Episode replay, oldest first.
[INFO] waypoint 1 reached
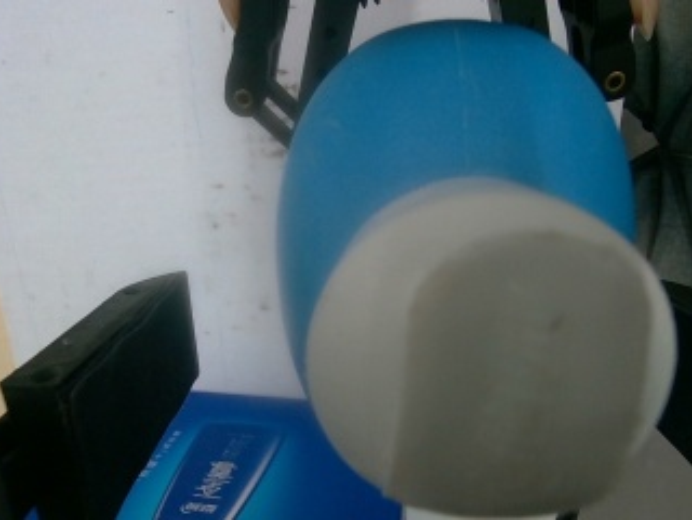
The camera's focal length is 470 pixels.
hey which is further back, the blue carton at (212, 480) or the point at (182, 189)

point at (182, 189)

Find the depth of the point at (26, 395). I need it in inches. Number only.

2.4

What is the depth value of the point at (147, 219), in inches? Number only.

15.0

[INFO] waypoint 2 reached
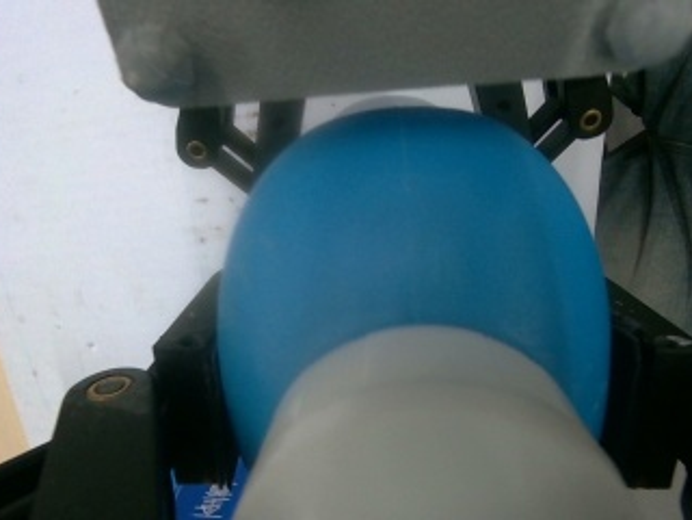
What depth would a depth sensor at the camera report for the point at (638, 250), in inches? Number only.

17.6

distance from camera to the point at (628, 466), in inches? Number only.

2.9

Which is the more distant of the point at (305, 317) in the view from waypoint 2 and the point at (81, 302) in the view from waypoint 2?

point at (81, 302) in the view from waypoint 2

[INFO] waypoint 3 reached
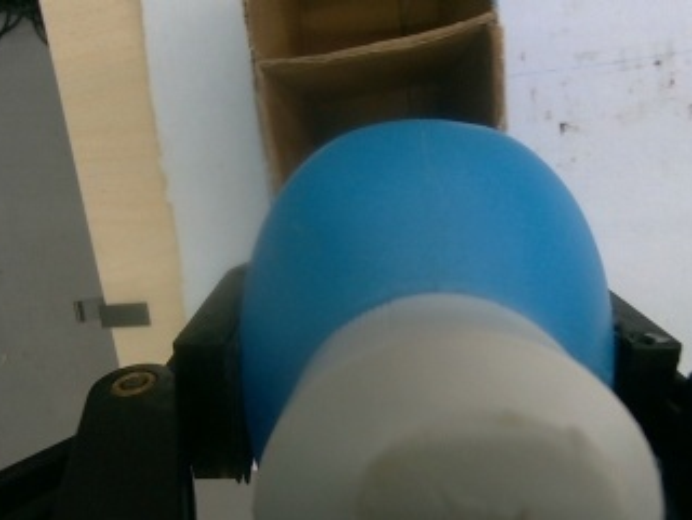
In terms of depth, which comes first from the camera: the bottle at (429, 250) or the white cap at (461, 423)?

white cap

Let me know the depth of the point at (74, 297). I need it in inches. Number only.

44.3

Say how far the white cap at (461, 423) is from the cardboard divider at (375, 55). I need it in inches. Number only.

6.9

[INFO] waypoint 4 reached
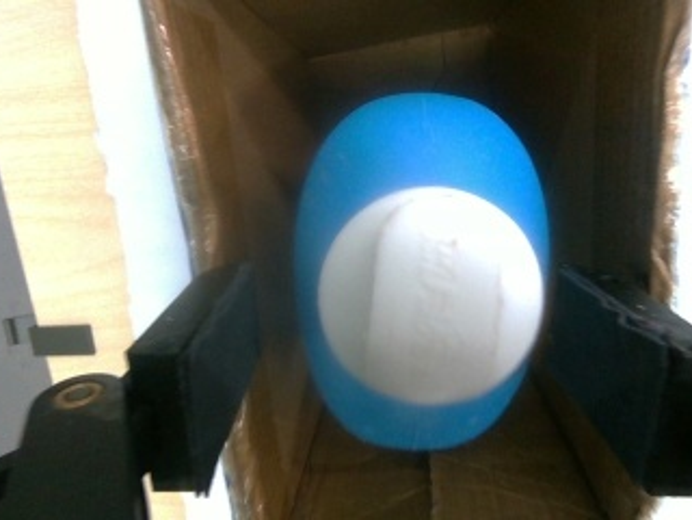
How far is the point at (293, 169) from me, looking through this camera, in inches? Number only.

7.0

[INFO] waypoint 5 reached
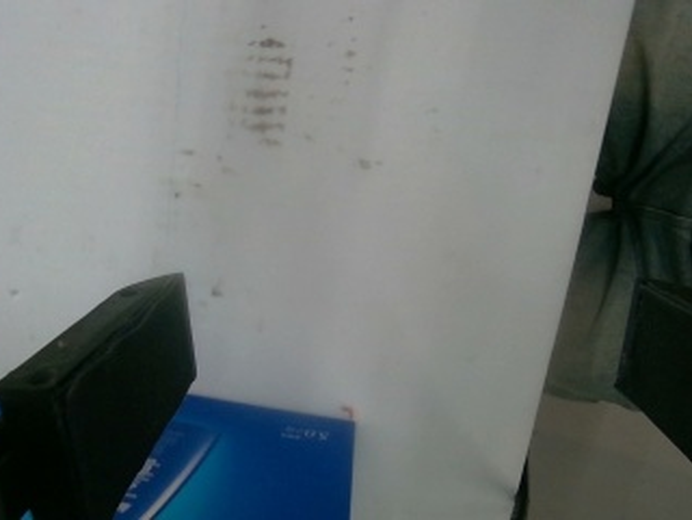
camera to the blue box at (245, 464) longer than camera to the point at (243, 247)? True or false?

false

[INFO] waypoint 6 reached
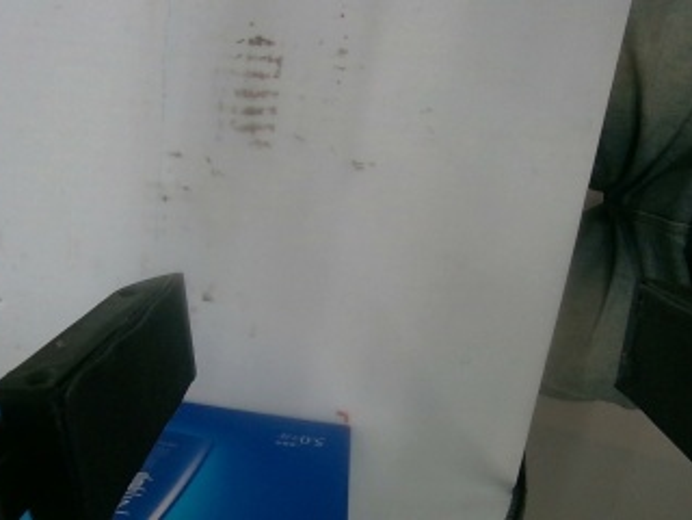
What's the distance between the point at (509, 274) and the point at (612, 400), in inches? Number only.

10.4

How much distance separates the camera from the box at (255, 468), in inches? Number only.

11.6

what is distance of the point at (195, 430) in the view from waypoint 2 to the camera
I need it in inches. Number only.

3.0

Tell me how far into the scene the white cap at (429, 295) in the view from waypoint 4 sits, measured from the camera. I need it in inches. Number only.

2.6

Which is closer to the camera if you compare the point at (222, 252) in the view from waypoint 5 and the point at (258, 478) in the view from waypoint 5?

point at (258, 478) in the view from waypoint 5

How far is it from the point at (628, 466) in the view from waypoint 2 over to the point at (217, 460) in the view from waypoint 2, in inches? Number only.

2.6

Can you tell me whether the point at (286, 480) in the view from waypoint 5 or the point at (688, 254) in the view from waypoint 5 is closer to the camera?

point at (286, 480) in the view from waypoint 5

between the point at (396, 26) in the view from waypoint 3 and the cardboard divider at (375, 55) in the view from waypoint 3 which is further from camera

point at (396, 26) in the view from waypoint 3

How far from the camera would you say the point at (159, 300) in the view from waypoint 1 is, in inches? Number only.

3.4

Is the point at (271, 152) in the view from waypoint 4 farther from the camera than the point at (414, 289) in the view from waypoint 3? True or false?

true

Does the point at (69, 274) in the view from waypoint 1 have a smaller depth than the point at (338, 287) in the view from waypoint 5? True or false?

false

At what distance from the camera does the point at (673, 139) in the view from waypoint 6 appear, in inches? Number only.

16.9

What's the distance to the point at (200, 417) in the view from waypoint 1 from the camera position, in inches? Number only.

15.1

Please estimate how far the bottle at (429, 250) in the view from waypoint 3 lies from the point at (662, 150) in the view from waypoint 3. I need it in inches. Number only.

13.5

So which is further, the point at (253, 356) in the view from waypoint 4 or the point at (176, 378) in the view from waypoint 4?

point at (253, 356) in the view from waypoint 4

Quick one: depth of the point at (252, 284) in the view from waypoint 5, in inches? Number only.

13.8

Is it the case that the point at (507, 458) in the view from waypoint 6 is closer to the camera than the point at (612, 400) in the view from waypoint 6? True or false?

true

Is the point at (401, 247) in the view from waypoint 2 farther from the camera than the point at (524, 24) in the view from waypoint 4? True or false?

false

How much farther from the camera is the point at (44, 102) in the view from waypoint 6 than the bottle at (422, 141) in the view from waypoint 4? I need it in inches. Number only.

9.3

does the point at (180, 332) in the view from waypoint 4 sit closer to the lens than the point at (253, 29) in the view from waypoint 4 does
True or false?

true

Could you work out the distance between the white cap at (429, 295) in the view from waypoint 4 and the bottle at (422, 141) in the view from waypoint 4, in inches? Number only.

1.3

